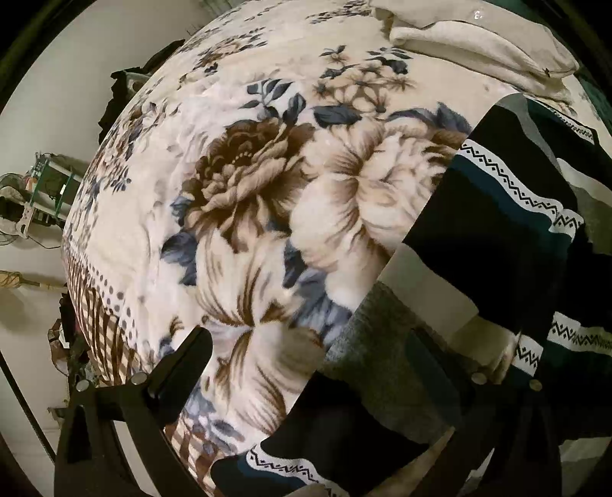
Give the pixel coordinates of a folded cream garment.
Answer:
(478, 46)

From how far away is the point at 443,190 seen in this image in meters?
0.146

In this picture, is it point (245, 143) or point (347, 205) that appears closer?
point (347, 205)

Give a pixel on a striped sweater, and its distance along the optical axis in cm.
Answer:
(497, 245), 12.0 cm

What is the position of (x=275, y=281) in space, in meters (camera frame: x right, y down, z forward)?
(-0.024, 0.016, 0.174)

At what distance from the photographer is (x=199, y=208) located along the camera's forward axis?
210 mm

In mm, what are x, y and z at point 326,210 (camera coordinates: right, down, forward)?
(14, -38, 177)

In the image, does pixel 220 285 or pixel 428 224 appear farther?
pixel 220 285

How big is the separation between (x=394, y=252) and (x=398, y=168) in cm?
7.1

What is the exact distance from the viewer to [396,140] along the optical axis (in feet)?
0.577

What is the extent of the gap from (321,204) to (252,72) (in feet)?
0.824

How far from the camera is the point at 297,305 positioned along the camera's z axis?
0.545 ft

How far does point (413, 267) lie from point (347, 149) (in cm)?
11.4

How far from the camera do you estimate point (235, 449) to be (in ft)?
0.489

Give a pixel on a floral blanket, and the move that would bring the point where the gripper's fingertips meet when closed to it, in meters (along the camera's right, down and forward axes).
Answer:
[248, 199], offset (-0.052, -0.087, 0.065)

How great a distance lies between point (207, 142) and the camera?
233 mm

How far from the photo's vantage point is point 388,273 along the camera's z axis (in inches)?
5.64

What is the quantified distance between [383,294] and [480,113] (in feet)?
0.729

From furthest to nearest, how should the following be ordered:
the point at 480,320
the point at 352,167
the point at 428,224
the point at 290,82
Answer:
the point at 290,82, the point at 352,167, the point at 428,224, the point at 480,320

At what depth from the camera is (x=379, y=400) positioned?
12.2cm
